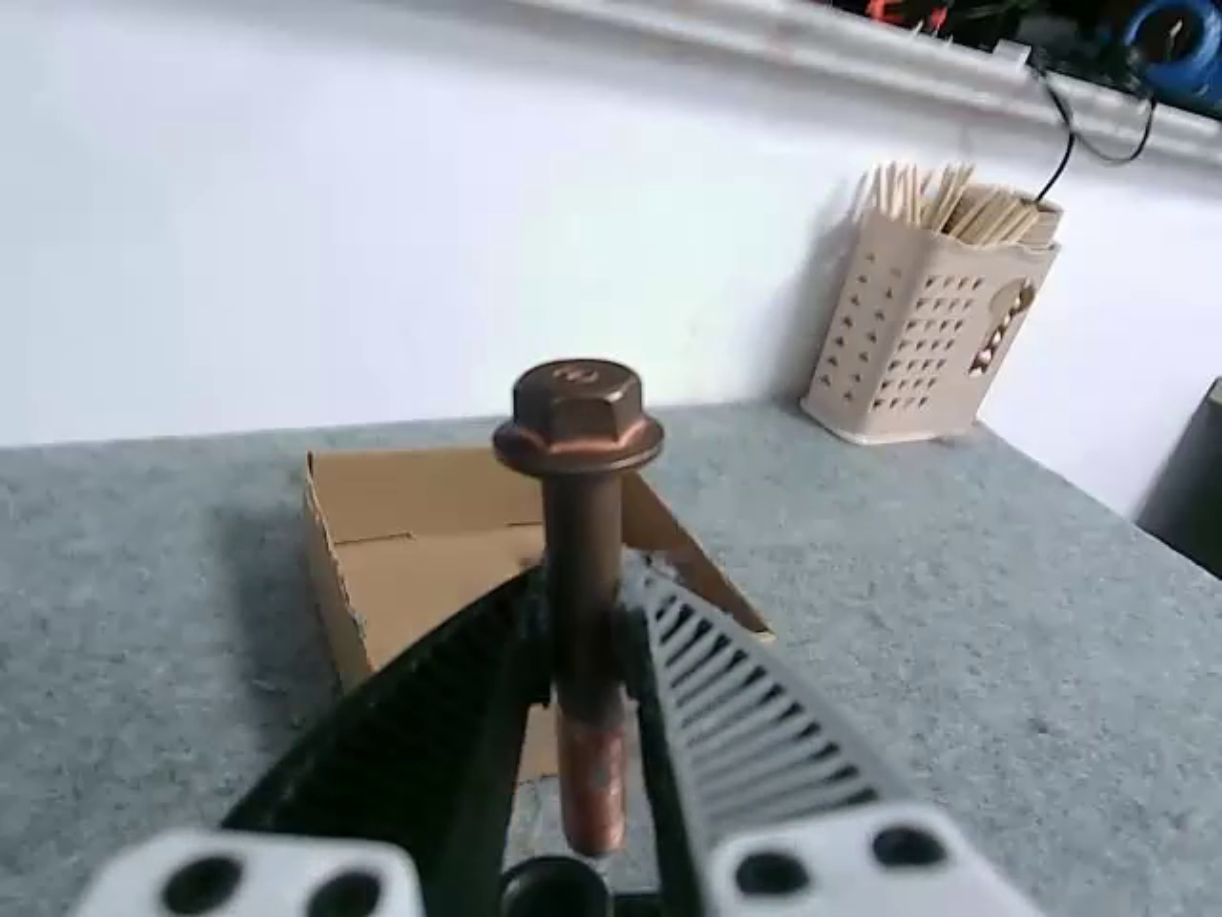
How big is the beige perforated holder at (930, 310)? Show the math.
True size ~ 15.2 cm
Opposite edges: (891, 441), (958, 242)
Size in pixels = sqrt((958 - 891)**2 + (441 - 242)**2) = 210 px
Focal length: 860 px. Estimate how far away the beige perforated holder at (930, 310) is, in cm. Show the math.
Distance from the camera = focal length * true size / size in pixels = 860 * 15.2 / 210 = 62.2 cm
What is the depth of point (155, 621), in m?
0.336
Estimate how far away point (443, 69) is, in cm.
41.8
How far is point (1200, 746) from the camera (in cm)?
41.6
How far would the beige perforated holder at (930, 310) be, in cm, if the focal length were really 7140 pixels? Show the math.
Distance from the camera = focal length * true size / size in pixels = 7140 * 15.2 / 210 = 516.8 cm
